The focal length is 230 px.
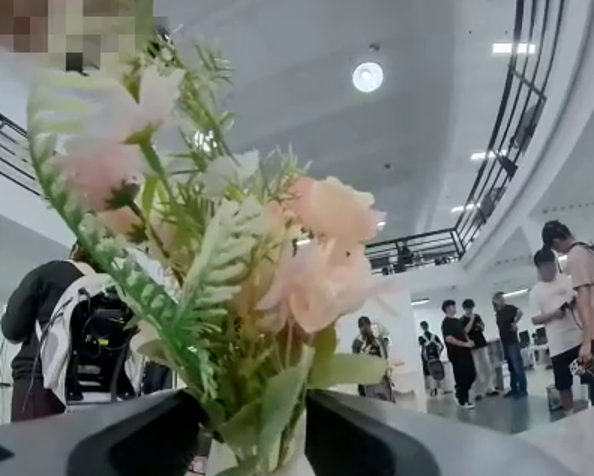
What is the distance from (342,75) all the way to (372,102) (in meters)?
0.78

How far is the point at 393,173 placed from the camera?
551.7 cm

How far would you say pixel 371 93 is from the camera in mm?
4068

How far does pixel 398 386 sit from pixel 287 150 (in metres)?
5.00

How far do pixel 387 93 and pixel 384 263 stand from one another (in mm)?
3348

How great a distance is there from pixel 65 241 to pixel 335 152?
5.40 meters

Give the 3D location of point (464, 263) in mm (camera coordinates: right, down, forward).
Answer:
(3211, 379, 3970)

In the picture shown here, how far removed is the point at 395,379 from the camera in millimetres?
2501

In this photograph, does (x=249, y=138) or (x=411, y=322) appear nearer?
(x=411, y=322)

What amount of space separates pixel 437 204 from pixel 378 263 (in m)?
2.66

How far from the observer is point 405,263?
4751mm

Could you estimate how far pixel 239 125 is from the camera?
4.52 metres

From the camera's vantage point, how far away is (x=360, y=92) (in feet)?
13.38

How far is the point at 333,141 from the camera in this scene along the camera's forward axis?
5.08 m

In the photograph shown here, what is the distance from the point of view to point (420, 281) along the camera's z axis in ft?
13.57

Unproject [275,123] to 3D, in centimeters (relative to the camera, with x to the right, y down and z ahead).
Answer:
(-39.9, -242.3, 466.3)

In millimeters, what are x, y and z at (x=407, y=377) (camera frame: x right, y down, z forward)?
(1479, 1705, 2490)

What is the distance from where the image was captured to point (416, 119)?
4.25m

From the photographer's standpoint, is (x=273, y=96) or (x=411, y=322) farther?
(x=273, y=96)

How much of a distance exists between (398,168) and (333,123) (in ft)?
6.24
